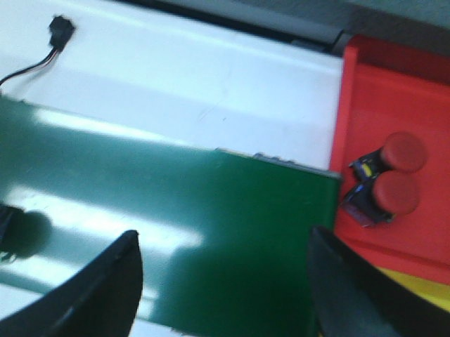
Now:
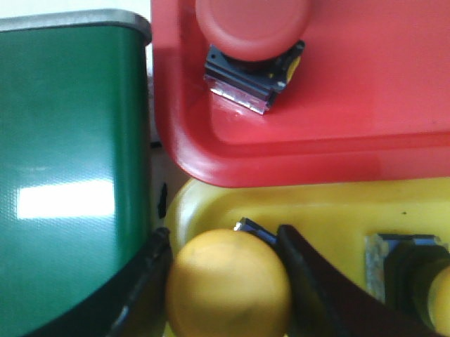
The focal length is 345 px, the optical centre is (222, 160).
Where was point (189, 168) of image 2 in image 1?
hidden
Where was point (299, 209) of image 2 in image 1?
hidden
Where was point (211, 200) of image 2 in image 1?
hidden
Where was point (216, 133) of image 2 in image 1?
[337, 229]
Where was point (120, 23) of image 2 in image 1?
[336, 177]
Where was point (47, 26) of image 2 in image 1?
[306, 169]
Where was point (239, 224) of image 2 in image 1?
hidden
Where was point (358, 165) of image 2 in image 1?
[414, 269]
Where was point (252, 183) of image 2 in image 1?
hidden
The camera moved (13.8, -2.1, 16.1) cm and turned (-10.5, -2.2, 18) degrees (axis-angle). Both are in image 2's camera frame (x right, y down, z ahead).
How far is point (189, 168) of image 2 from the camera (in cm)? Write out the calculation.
Match in image 1: hidden, so can't triangulate
Depth by eye ≈ 15.6 cm
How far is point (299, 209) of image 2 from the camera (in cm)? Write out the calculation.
Match in image 1: hidden, so can't triangulate
Depth by eye ≈ 18.4 cm
